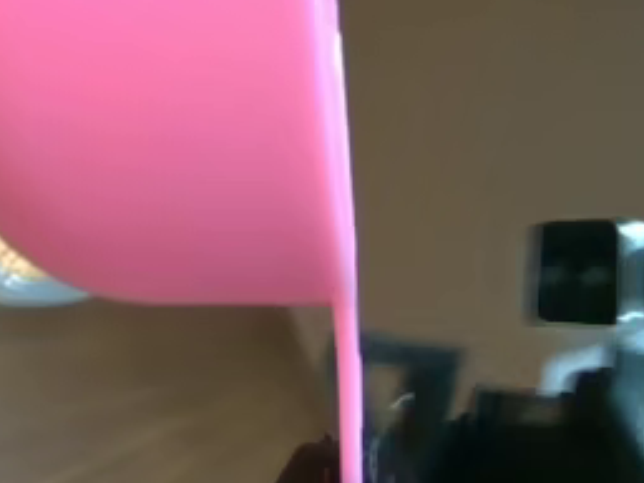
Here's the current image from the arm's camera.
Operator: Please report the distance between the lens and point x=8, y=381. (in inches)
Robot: 20.7 in.
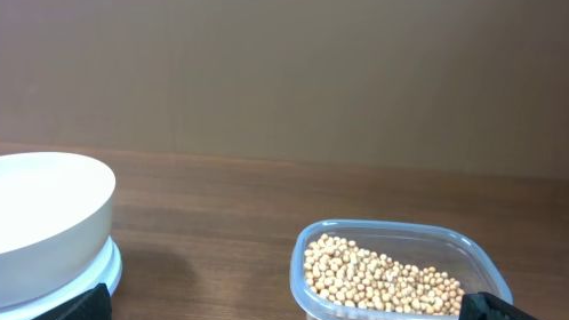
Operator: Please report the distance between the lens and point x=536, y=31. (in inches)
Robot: 20.9 in.
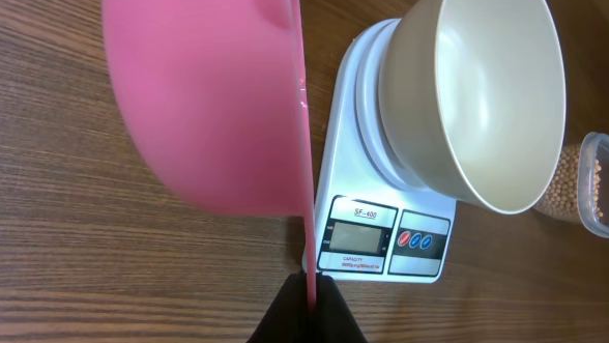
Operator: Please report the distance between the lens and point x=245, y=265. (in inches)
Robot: 8.9 in.
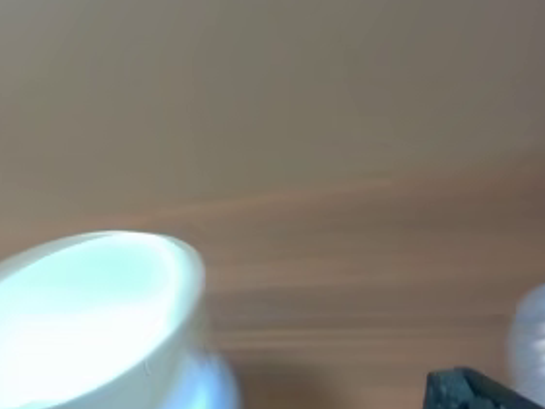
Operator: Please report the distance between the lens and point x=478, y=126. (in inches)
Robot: 23.9 in.
